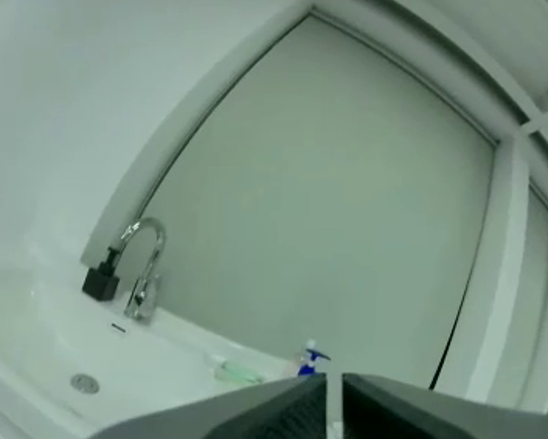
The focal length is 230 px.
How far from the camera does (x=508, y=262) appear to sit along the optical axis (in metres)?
0.766

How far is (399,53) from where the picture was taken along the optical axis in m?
1.084

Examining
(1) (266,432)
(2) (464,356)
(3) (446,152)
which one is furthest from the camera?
(3) (446,152)

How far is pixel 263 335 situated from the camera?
2.468 feet

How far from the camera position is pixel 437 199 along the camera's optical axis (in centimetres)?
94.5

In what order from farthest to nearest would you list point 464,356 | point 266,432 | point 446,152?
point 446,152 > point 464,356 > point 266,432

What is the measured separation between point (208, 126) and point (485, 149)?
152.7 centimetres

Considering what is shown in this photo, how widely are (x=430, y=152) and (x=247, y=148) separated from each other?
873 millimetres

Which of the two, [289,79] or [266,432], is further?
[289,79]

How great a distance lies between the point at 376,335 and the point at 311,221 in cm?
52.8

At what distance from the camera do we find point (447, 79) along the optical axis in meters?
1.029

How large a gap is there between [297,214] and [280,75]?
637 millimetres

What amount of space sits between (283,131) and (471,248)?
1075 mm

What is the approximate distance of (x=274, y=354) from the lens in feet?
2.422

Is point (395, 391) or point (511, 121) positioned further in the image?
point (511, 121)

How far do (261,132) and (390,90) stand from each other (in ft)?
2.344

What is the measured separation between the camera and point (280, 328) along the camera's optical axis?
76.3 cm

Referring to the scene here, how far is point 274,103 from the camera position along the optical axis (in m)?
0.953

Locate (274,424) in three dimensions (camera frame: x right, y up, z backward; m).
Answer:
(-0.004, -0.064, -0.058)

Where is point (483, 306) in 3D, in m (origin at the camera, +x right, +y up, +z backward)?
(0.951, -0.380, -0.744)

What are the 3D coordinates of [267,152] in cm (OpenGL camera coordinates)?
(-2.8, 25.2, -90.1)

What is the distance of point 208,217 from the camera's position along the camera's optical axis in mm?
827
